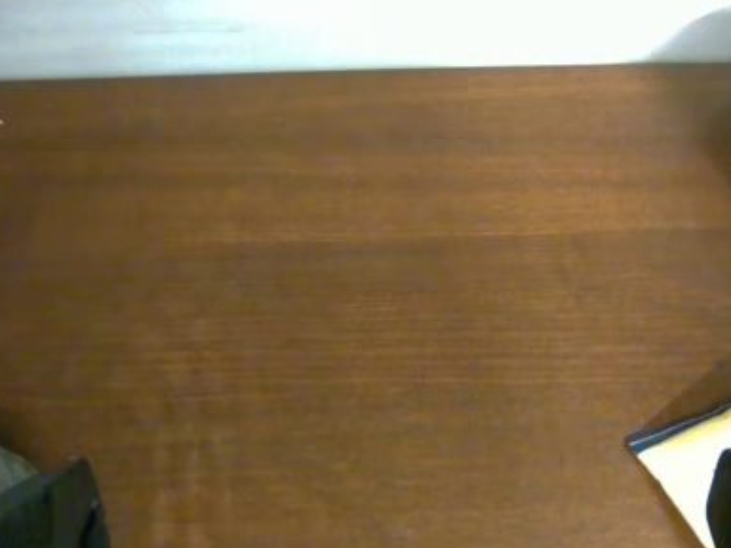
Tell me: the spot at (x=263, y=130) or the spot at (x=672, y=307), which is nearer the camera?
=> spot at (x=672, y=307)
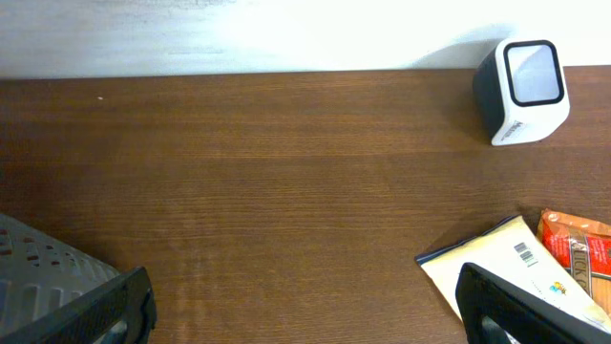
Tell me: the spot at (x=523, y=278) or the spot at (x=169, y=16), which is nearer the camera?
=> spot at (x=523, y=278)
